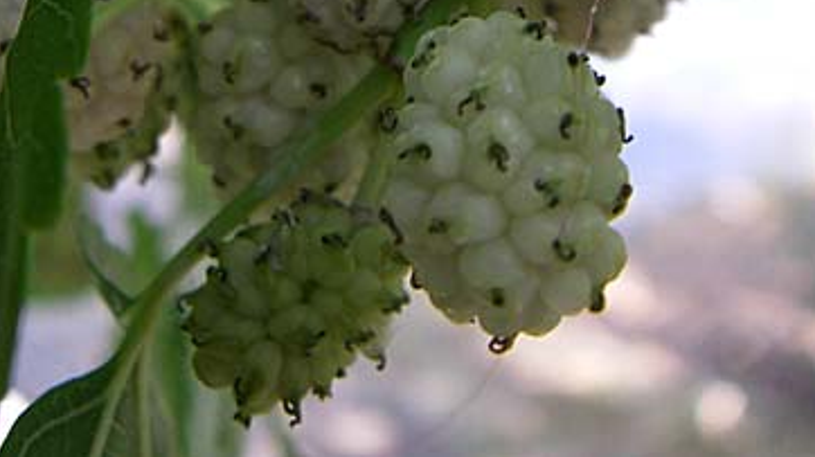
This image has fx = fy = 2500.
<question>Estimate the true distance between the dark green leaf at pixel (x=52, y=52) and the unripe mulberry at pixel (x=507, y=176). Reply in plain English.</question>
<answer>2.8 centimeters or so.</answer>
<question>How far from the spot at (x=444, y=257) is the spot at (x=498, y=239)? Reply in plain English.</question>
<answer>About 0.4 centimeters, straight-line.</answer>
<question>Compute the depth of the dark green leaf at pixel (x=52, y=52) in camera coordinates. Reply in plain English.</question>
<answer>Roughly 14.9 centimeters.</answer>
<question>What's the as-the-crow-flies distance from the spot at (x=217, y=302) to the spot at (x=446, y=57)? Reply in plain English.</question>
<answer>Around 2.3 centimeters, point to point.</answer>
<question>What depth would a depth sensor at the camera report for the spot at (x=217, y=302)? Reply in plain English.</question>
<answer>Around 16.2 centimeters.</answer>
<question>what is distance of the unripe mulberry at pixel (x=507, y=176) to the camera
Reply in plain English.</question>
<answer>Roughly 15.1 centimeters.</answer>
